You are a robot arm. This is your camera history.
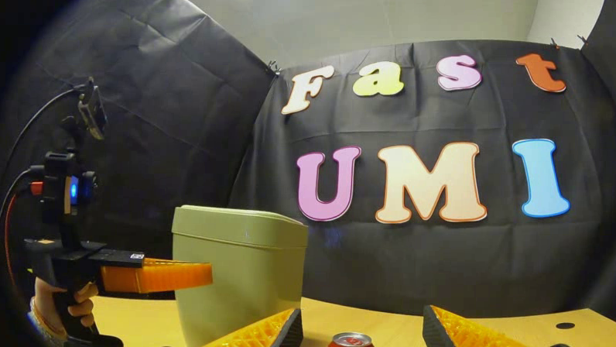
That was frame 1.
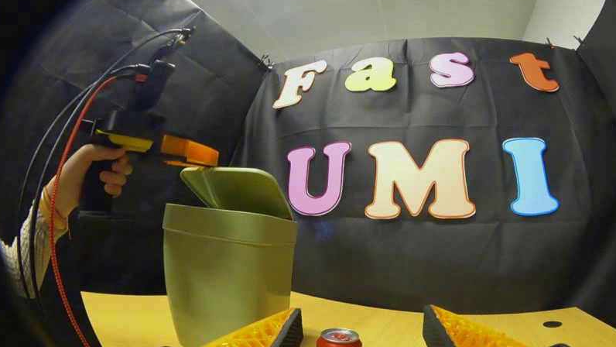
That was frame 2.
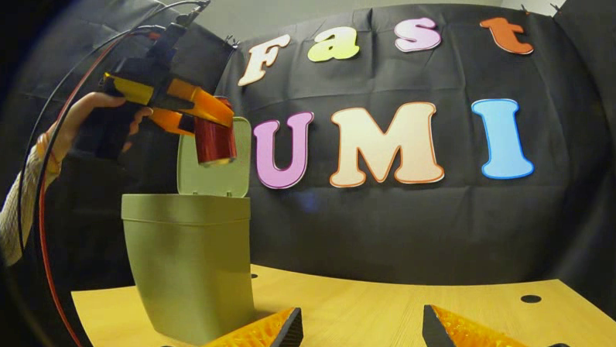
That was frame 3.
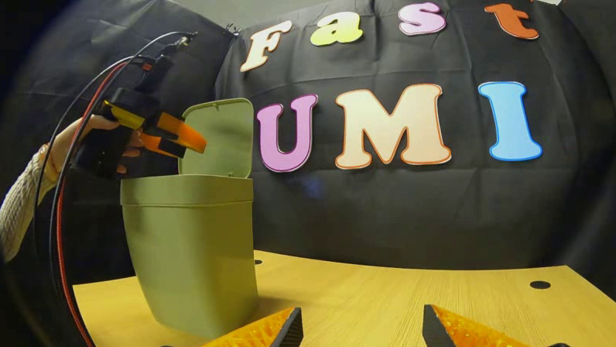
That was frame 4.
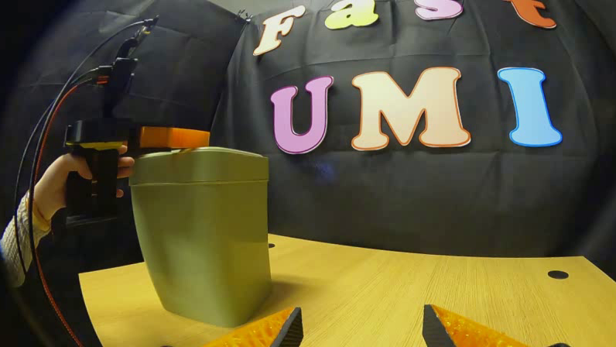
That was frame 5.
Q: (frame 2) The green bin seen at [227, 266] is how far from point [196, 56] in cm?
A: 113.9 centimeters.
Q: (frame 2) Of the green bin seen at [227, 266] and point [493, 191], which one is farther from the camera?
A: Point [493, 191].
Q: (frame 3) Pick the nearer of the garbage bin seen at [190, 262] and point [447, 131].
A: The garbage bin seen at [190, 262].
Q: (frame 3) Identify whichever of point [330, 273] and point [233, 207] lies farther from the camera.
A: Point [330, 273].
